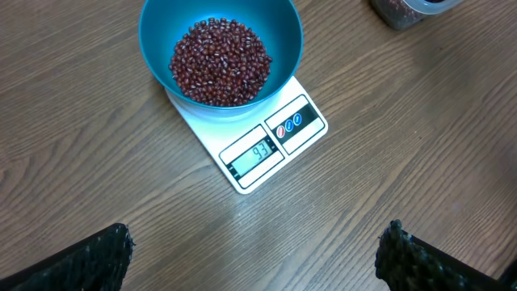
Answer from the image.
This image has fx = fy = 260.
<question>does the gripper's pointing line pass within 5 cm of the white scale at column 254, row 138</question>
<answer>no</answer>
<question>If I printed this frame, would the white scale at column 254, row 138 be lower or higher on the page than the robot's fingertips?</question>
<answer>higher</answer>
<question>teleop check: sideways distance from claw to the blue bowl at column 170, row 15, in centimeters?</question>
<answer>10.1 cm left</answer>
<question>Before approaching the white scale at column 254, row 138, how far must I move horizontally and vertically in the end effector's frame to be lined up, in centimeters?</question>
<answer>0.7 cm left and 6.5 cm down</answer>
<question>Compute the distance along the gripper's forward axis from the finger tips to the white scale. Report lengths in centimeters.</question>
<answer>23.0 cm</answer>
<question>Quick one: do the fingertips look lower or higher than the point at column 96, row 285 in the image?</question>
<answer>higher</answer>
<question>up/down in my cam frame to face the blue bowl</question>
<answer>up</answer>
